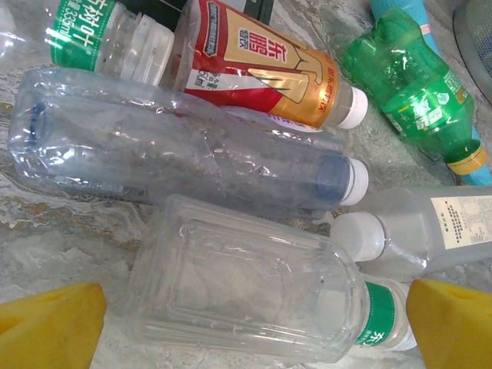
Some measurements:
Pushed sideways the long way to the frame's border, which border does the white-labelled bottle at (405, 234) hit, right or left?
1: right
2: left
2: left
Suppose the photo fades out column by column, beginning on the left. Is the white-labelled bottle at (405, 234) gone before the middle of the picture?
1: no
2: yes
1: no
